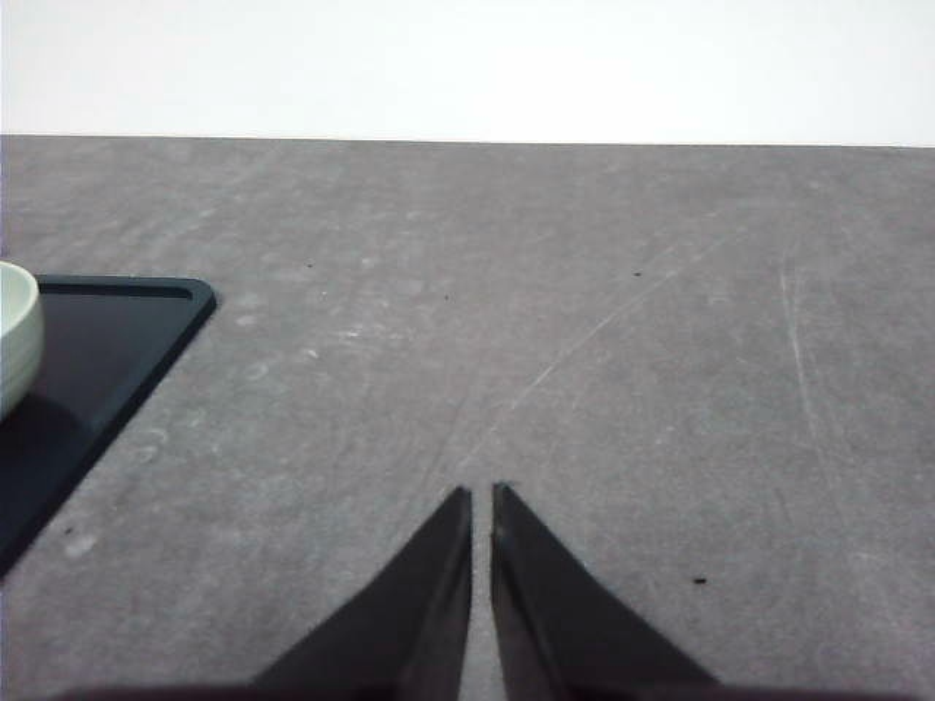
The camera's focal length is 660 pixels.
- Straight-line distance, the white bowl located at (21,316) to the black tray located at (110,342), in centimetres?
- 9.0 centimetres
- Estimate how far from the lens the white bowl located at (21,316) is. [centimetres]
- 28.6 centimetres
